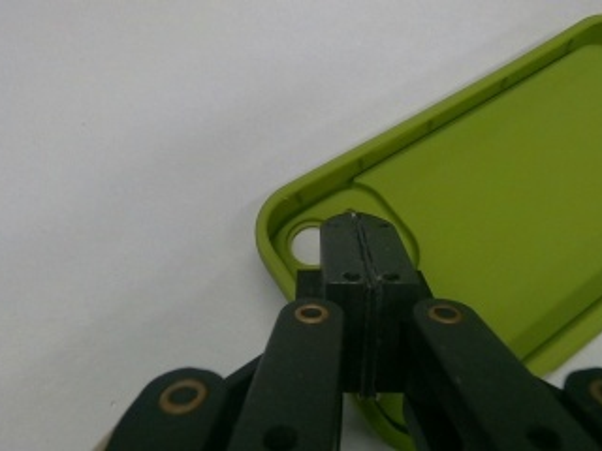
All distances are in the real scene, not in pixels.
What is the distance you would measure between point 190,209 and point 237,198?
0.049 ft

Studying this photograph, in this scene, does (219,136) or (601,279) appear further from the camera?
(219,136)

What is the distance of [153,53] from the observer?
159mm

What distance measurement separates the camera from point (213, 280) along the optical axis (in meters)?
0.117

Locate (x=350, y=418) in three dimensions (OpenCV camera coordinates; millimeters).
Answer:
(11, 44, 92)

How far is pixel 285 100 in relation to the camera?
0.475 ft

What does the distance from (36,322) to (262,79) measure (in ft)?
0.348

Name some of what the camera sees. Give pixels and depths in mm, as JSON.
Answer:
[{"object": "case", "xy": [535, 198], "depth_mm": 122}]

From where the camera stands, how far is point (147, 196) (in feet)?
0.429

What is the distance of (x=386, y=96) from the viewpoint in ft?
0.470

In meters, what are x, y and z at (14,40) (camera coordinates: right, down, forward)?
(-0.115, -0.074, 0.166)

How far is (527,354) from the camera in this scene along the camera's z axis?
103 millimetres

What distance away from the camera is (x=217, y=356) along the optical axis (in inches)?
4.25

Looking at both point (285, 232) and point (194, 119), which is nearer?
point (285, 232)

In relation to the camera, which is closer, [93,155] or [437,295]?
[437,295]

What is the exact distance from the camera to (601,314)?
0.104m

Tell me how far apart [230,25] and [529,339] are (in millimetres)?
153

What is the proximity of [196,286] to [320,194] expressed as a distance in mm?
46
